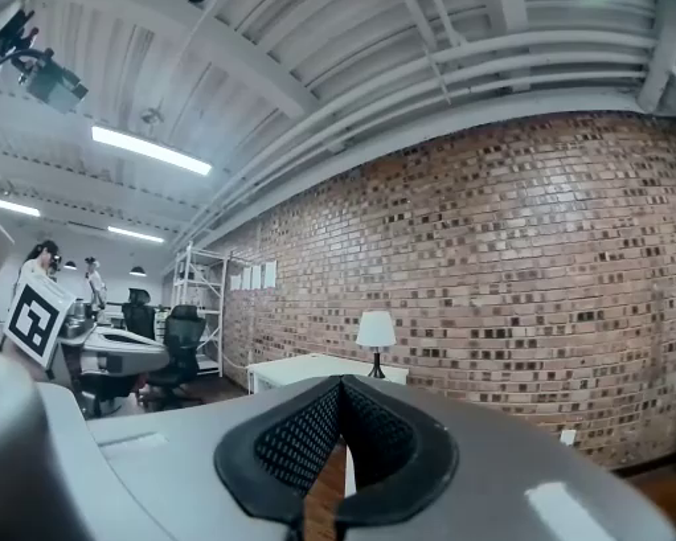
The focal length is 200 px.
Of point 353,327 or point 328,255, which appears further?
point 328,255

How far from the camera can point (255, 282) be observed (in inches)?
92.84

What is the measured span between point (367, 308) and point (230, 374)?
239.8cm

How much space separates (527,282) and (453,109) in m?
1.414

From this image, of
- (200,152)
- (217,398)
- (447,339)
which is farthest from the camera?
(200,152)

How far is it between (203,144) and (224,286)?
2.052 metres

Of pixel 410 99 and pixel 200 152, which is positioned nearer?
pixel 410 99

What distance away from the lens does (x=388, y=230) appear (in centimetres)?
140.6

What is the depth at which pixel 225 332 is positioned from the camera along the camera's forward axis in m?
2.707

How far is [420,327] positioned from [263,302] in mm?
1709

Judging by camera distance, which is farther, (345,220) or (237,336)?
(237,336)

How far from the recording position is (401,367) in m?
1.171

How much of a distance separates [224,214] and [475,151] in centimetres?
388.0

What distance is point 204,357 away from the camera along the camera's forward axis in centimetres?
288.7

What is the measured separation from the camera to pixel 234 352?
2.468 metres

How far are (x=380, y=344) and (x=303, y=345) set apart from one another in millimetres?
972

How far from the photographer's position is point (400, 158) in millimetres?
1449

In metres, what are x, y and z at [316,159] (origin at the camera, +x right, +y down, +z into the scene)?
(-0.239, -1.249, 2.078)

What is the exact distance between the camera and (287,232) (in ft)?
7.005

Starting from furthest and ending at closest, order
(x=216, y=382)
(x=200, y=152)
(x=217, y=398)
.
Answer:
(x=216, y=382) > (x=200, y=152) > (x=217, y=398)

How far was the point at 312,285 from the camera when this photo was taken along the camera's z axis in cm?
176.2

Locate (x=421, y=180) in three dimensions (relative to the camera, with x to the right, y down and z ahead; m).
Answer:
(0.597, -0.653, 1.310)

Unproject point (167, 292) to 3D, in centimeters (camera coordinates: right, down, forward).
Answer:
(-454.9, 56.5, 436.0)
